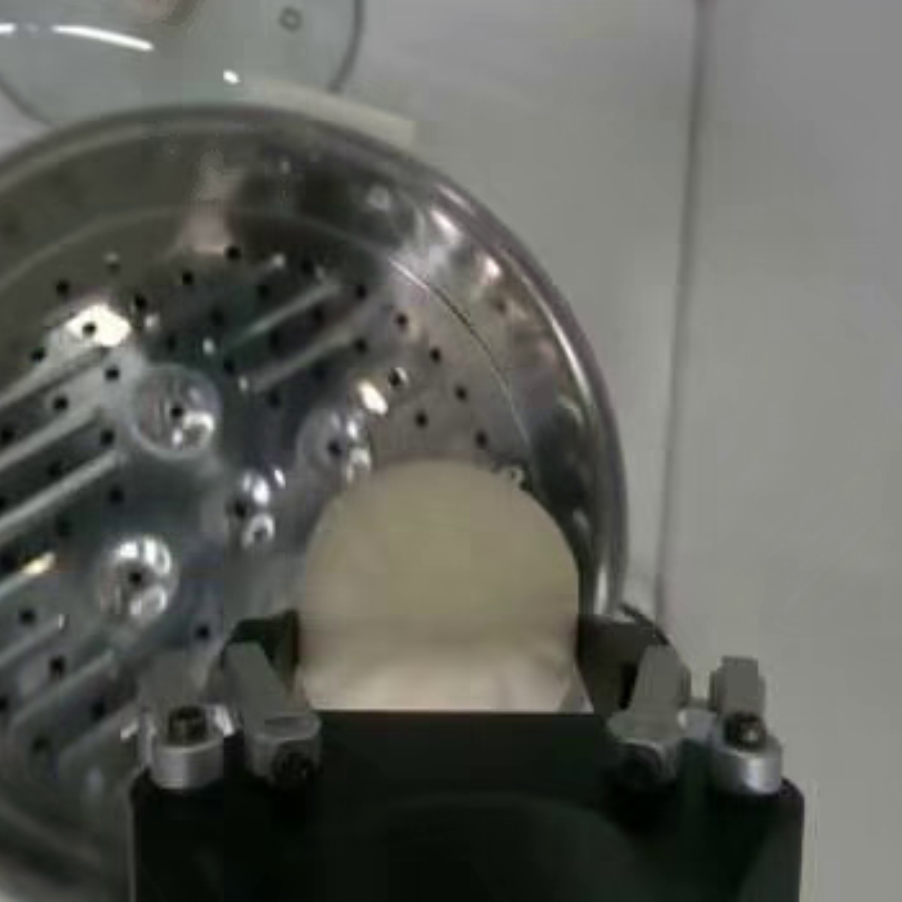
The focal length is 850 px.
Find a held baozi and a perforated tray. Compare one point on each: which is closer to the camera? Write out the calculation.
Held baozi: at (433, 574), depth ≈ 23.2 cm
Perforated tray: at (80, 471), depth ≈ 35.8 cm
Depths: 23.2 < 35.8
Closer: held baozi
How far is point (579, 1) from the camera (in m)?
0.680
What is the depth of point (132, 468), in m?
0.364
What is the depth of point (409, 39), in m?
0.630
